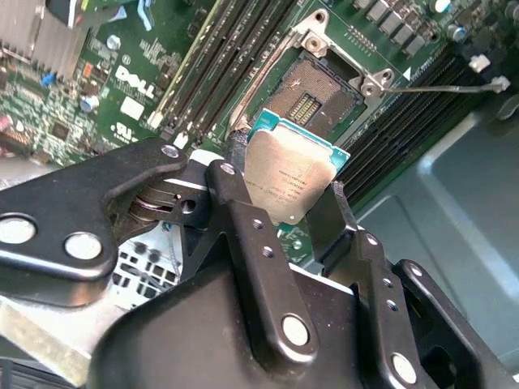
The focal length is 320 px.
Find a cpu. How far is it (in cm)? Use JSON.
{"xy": [299, 166], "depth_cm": 14.4}
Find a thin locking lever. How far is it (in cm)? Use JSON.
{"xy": [442, 88], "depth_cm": 16.3}
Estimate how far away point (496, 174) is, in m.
0.182
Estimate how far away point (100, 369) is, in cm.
4.9
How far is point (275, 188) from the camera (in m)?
0.150
